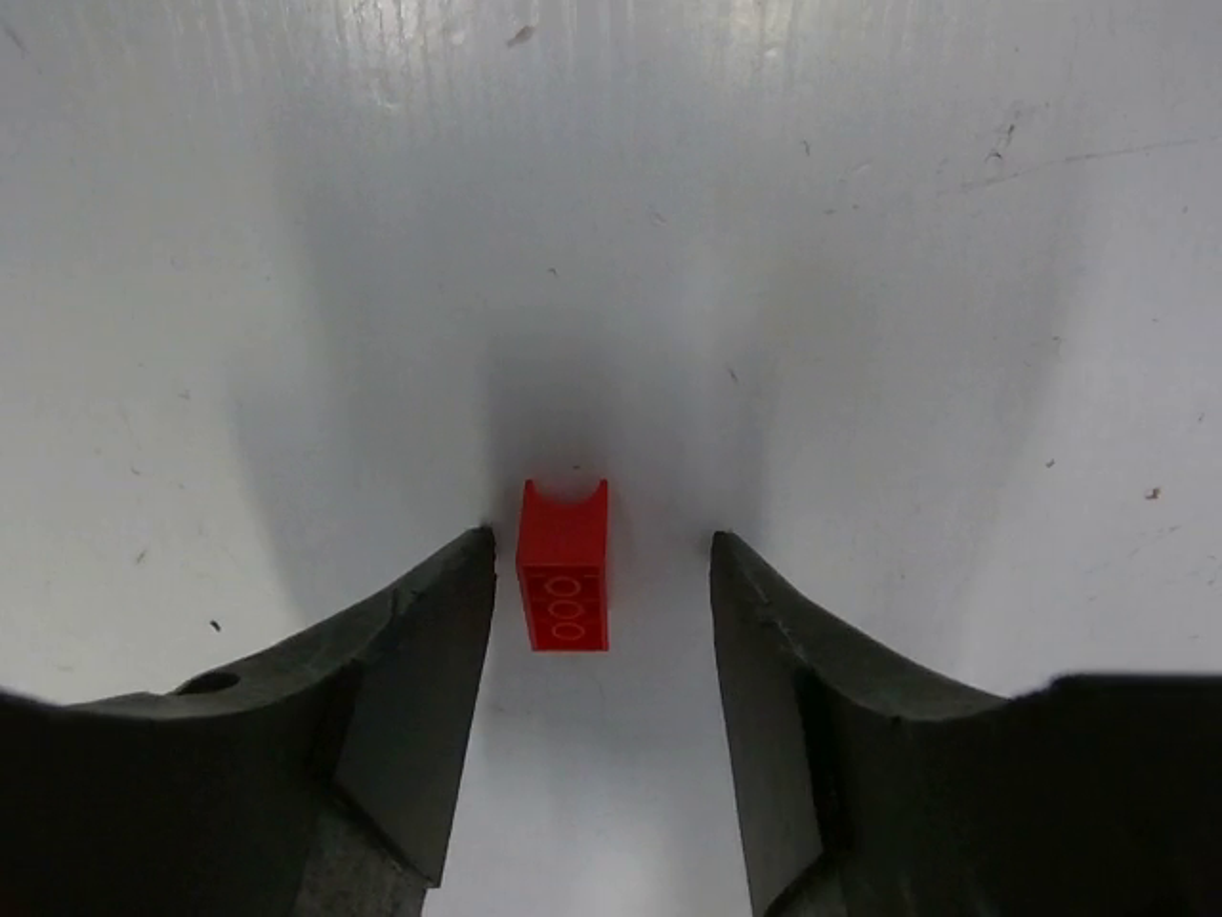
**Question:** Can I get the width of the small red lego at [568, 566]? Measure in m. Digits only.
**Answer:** 0.016

